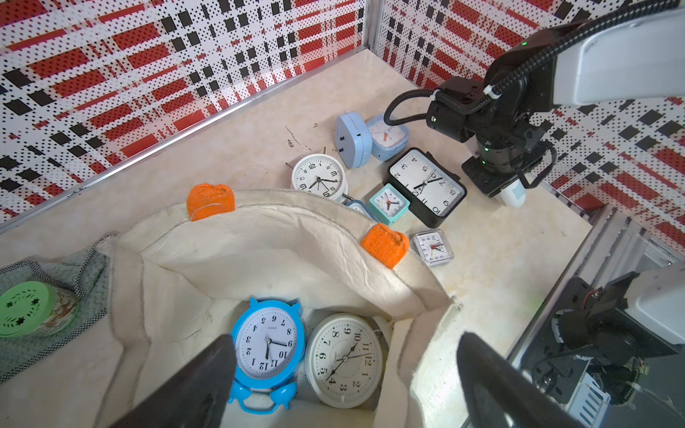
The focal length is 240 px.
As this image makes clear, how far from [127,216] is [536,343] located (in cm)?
75.0

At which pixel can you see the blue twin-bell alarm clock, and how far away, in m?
[266,345], 0.345 m

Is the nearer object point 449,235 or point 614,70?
point 614,70

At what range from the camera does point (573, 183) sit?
55.5 cm

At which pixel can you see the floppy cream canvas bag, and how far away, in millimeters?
(260, 241), 271 millimeters

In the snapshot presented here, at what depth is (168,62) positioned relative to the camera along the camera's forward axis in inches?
18.75

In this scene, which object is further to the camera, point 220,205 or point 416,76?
point 416,76

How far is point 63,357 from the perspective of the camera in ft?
1.153

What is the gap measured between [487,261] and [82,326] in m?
0.678

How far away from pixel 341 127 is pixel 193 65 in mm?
342

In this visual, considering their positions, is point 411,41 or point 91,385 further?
point 411,41

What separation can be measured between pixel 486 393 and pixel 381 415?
0.184 metres

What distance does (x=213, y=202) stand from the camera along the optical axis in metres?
0.218

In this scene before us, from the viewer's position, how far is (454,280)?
1.431 ft

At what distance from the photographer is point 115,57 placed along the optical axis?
16.47 inches

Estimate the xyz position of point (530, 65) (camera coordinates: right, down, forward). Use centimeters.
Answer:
(17.0, -12.6, 22.2)

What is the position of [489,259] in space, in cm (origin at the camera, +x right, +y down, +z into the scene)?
(27.2, 8.6, 45.7)

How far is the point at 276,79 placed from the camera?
0.655 meters

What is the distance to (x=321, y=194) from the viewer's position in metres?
0.455
